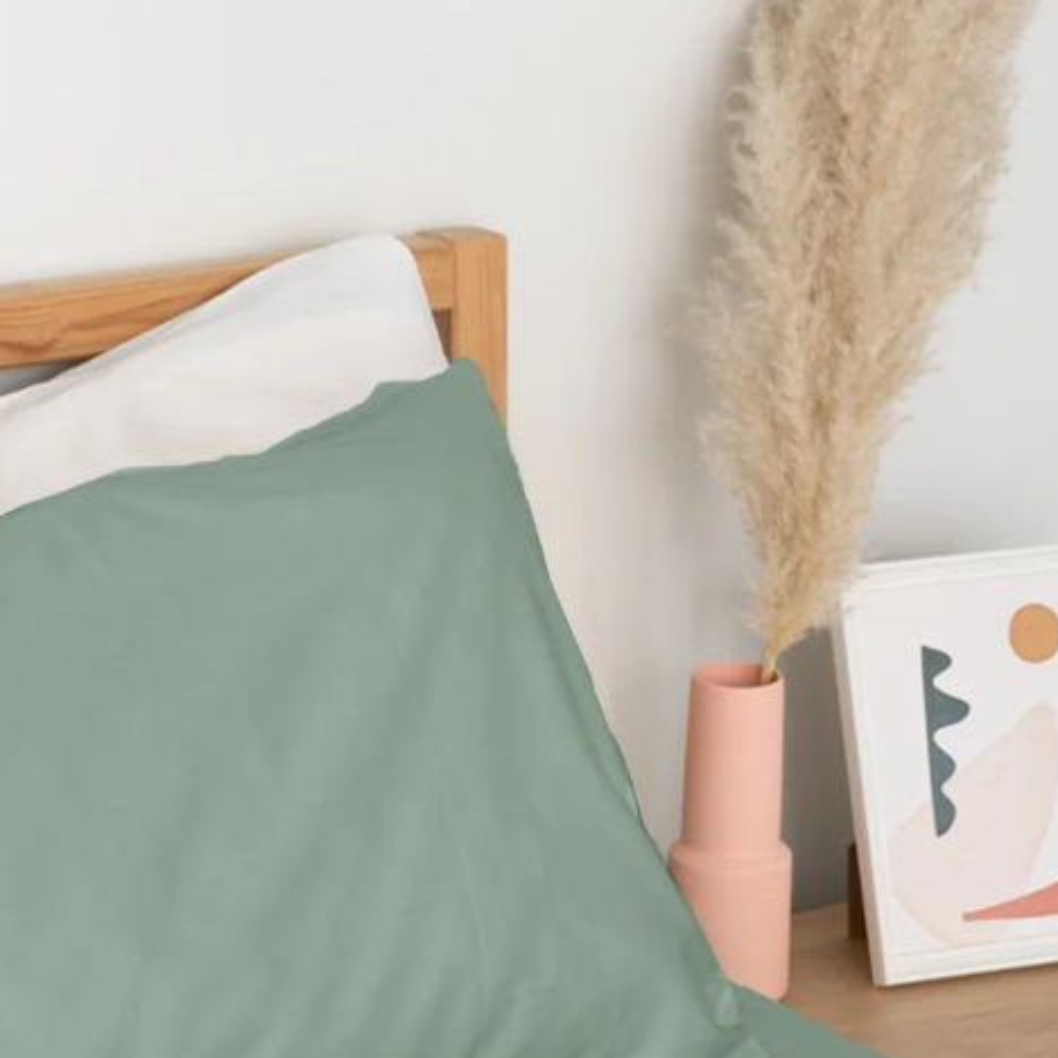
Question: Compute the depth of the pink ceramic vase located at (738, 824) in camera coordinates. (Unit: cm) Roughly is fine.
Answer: The pink ceramic vase located at (738, 824) sits about 284 centimetres away.

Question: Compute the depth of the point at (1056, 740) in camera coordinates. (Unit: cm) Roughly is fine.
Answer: The point at (1056, 740) sits about 293 centimetres away.

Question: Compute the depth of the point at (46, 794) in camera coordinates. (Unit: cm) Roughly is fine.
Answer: The point at (46, 794) sits about 238 centimetres away.

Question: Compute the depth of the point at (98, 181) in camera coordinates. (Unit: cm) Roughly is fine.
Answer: The point at (98, 181) sits about 274 centimetres away.

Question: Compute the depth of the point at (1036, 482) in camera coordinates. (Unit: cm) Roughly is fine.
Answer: The point at (1036, 482) sits about 311 centimetres away.

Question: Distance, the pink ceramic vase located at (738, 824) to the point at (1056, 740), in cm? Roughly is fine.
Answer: I get 24 centimetres.

